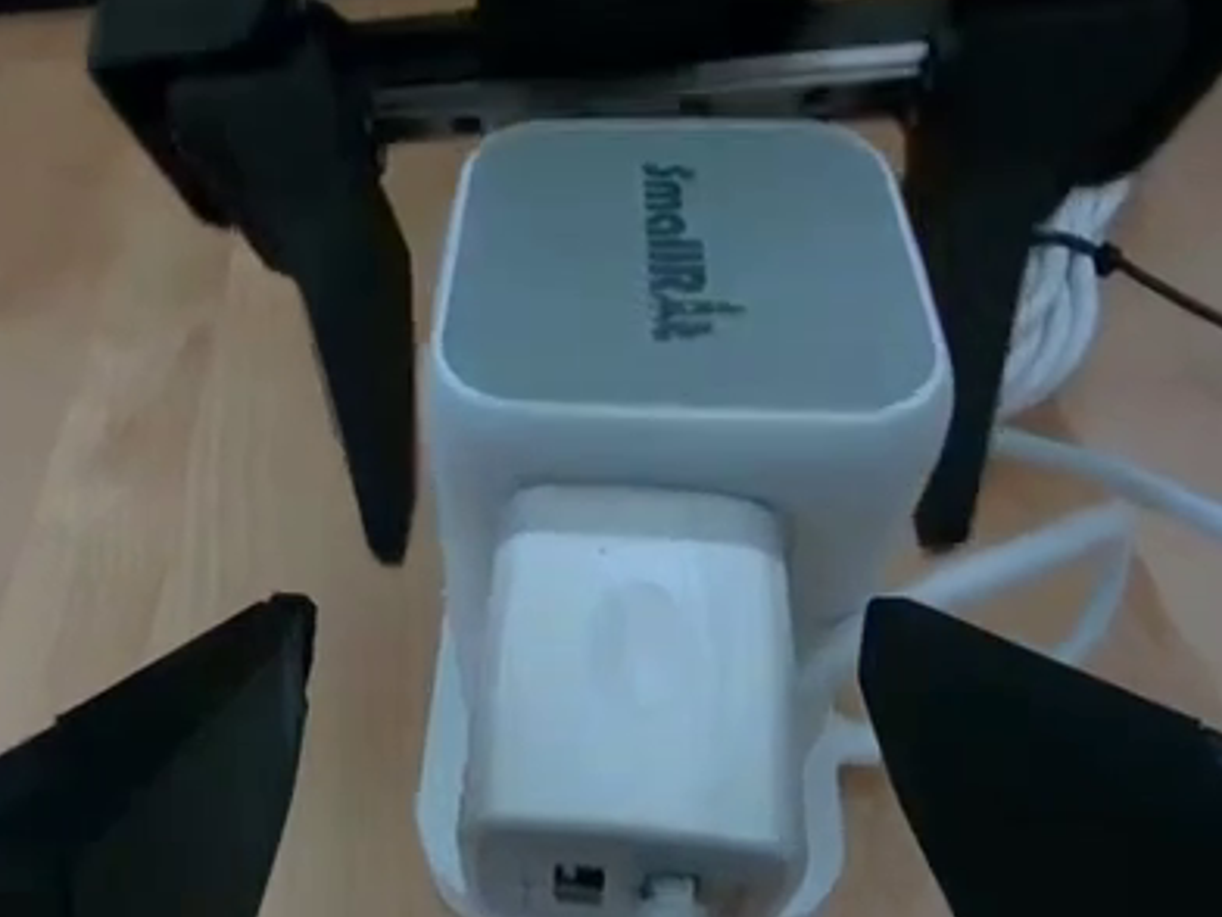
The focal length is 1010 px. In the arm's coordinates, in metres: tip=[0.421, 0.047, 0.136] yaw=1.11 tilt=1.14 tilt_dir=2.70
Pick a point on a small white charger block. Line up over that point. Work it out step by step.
Small white charger block: pixel (621, 672)
Going straight down, the gripper lands at: (580, 642)
Error right in the image: about 0.004 m
Error up in the image: about -0.006 m
Image right, in the arm's axes = (cos(yaw), sin(yaw)) = (cos(1.11), sin(1.11)) = (0.445, 0.896)
Image up, in the arm's axes = (-sin(yaw), cos(yaw)) = (-0.896, 0.445)
Move = error right * image right + error up * image up = 0.004 * (0.445, 0.896) + (-0.006) * (-0.896, 0.445) = (0.007, 0.001) m
Goal = tip + move = (0.421, 0.047) + (0.007, 0.001) = (0.428, 0.048) m
Length of the move = sqrt(0.007^2 + 0.001^2) = 0.007 m
Already lined up (within 0.02 m)? 0.007 < 0.02, so yes
